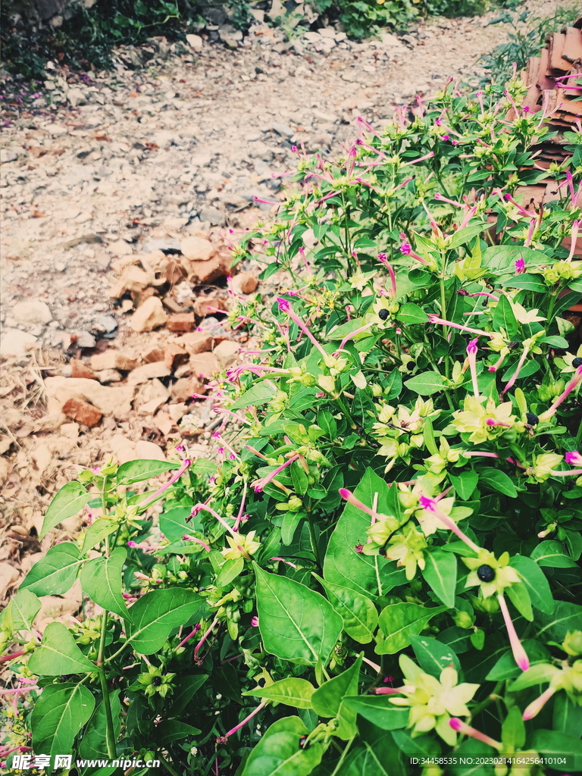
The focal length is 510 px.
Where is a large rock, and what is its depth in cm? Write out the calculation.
Position in the image: (92, 394)
Edges: (44, 383), (130, 402)
Apparent size = √((130 − 44)² + (402 − 383)²) = 88 px
Physical size ≈ 14.3 cm
Distance from the camera = focal length × physical size ÷ apparent size = 510 × 14.3 ÷ 88 = 82.9 cm
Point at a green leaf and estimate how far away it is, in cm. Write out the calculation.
Position in the image: (353, 536)
Edges: (356, 591), (370, 469)
Apparent size = √((370 − 356)² + (591 − 469)²) = 123 px
Physical size ≈ 7.8 cm
Distance from the camera = focal length × physical size ÷ apparent size = 510 × 7.8 ÷ 123 = 32.3 cm
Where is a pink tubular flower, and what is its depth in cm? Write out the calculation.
Position in the image: (513, 636)
Edges: (499, 592), (525, 671)
Apparent size = √((525 − 499)² + (671 − 592)²) = 83 px
Physical size ≈ 3.7 cm
Distance from the camera = focal length × physical size ÷ apparent size = 510 × 3.7 ÷ 83 = 22.7 cm
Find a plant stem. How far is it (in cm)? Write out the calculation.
Position in the image: (106, 691)
Edges: (103, 612), (111, 758)
Apparent size = √((111 − 103)² + (758 − 612)²) = 146 px
Physical size ≈ 10.1 cm
Distance from the camera = focal length × physical size ÷ apparent size = 510 × 10.1 ÷ 146 = 35.3 cm
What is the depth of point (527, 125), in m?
0.526
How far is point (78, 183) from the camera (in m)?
1.216
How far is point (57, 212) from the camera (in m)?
1.130
